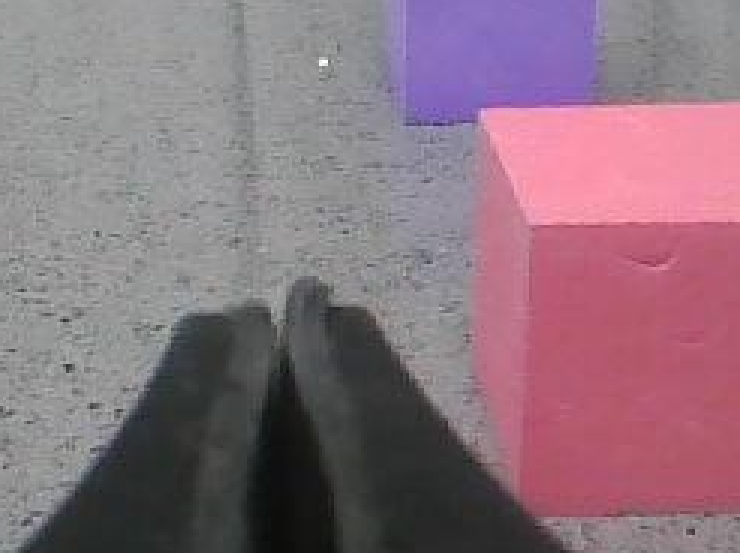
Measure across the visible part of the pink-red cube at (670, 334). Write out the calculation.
True size: about 7.9 cm
Opposite edges: (670, 106), (670, 509)
Apparent size = 509 - 106 = 403 px
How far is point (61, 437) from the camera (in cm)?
30.4
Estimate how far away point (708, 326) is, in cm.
26.0
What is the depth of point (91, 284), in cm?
36.8
